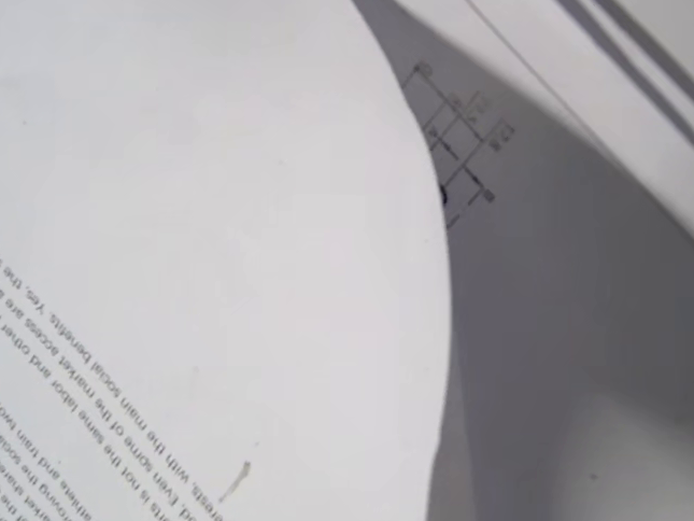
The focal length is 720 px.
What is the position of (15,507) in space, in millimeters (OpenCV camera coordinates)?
(-77, 55, 185)

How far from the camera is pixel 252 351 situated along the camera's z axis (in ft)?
0.468

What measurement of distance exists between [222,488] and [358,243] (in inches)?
2.34

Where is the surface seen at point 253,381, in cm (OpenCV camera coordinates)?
(-1.7, 2.2, 14.4)

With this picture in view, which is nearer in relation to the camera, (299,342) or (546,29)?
(546,29)

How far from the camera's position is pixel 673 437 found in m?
0.111

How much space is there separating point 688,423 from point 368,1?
82mm

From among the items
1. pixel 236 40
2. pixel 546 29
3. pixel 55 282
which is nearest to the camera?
pixel 546 29

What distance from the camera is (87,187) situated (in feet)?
0.501

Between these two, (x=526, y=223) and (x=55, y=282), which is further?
(x=55, y=282)

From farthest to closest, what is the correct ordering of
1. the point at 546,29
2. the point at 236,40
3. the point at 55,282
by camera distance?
the point at 55,282, the point at 236,40, the point at 546,29

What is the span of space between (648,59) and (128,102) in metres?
0.095

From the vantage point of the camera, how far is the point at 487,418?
0.407ft

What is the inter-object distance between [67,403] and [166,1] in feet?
0.280

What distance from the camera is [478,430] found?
0.411 feet

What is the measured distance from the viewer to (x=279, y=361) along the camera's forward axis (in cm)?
14.0

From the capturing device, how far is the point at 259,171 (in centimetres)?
13.3

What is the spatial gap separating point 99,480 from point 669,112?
13.8 cm

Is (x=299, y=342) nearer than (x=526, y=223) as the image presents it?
No

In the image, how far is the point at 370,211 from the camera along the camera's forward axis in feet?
0.412

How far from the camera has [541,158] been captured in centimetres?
11.1

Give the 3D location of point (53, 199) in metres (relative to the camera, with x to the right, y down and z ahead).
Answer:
(-0.059, -0.012, 0.158)
